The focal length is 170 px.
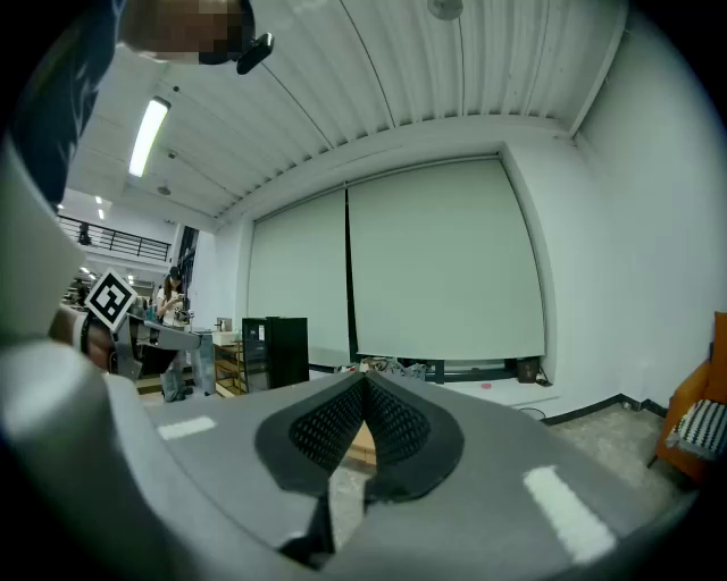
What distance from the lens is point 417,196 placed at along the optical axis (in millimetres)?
1491

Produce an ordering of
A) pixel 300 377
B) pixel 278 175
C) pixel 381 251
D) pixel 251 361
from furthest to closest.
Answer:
pixel 278 175, pixel 381 251, pixel 300 377, pixel 251 361

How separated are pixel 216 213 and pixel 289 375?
322.8cm

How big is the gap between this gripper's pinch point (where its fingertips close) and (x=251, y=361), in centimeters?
138.0

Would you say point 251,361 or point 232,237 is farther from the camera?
point 232,237

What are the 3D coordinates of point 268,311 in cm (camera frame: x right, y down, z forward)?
(-129.7, 33.3, 205.0)

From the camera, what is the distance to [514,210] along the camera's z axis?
44.61 inches

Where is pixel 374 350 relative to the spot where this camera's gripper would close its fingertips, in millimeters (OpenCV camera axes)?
(74, 547, 1433)

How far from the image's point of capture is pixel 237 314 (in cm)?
208.2

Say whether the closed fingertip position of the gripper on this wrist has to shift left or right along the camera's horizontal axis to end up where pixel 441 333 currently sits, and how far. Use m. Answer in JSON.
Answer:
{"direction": "right", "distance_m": 0.619}

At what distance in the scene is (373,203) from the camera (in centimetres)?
166.7

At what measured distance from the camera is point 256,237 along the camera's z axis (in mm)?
2339

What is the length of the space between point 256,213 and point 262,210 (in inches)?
6.47

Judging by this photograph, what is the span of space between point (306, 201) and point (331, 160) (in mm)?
629

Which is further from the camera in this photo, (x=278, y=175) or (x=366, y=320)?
(x=278, y=175)

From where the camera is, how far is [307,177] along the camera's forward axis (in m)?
1.714

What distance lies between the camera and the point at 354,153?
1.494 meters

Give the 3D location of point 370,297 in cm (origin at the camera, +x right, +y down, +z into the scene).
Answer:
(3.5, 10.9, 159.1)

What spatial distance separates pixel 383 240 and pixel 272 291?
1558 mm

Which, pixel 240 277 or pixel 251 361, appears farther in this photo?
pixel 240 277

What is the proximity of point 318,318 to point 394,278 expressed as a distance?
901 mm

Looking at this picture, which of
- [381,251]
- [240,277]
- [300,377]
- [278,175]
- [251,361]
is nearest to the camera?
[251,361]

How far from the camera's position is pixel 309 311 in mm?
1806

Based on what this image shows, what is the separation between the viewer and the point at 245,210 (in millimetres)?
2131

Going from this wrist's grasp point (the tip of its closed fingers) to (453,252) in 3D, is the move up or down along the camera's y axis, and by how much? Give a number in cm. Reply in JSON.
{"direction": "up", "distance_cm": 33.7}

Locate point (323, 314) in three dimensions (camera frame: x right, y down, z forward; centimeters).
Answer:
(-46.1, 30.1, 174.1)

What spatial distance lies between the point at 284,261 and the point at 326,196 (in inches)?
37.70
